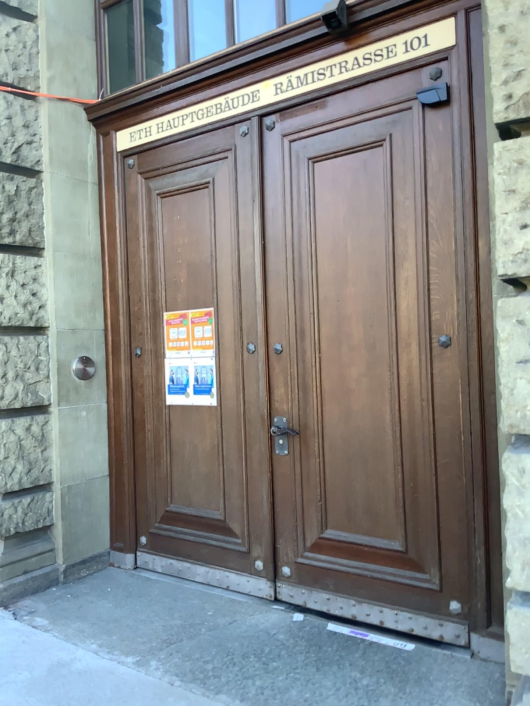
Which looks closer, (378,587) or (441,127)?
(441,127)

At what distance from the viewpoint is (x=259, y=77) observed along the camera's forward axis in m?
3.32

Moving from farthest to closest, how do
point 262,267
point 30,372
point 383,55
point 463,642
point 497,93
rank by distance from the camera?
point 30,372 > point 262,267 > point 383,55 > point 463,642 > point 497,93

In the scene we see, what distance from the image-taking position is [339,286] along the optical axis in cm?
309

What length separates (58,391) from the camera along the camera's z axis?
376 cm

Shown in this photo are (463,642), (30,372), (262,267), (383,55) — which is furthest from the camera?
(30,372)

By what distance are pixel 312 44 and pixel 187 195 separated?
1.14m

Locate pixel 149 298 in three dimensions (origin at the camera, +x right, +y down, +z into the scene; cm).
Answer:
(-76, -32, 388)

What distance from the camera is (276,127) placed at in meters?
3.30

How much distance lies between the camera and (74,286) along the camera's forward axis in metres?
3.89

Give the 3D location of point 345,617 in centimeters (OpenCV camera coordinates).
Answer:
(43, 143, 306)

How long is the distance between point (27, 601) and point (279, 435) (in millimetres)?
1797

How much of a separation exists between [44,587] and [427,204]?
3180 mm

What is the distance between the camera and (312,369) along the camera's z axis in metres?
3.18

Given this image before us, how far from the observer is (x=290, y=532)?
10.8 feet

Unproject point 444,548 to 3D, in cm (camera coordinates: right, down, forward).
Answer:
(86, 97, 279)

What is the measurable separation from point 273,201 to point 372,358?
1067 mm

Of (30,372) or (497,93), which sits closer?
(497,93)

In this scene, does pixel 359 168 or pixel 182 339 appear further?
pixel 182 339

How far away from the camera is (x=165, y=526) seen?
3771mm

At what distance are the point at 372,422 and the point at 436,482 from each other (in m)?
0.42

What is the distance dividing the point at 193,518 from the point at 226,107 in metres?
2.52

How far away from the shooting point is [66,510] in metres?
3.82
